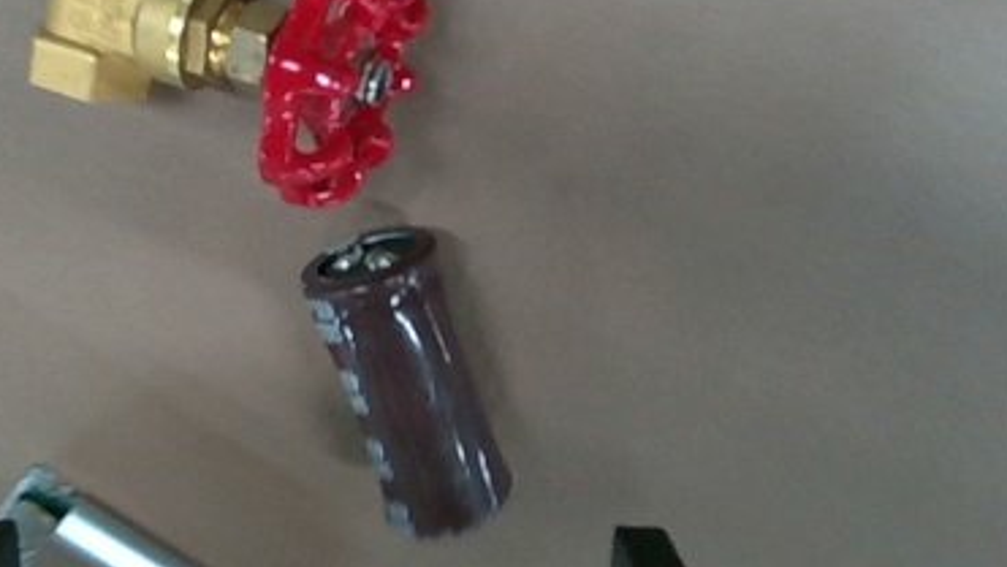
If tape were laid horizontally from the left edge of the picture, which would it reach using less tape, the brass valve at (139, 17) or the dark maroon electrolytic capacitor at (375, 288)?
the brass valve

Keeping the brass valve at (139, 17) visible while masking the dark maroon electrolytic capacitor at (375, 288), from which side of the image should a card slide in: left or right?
right

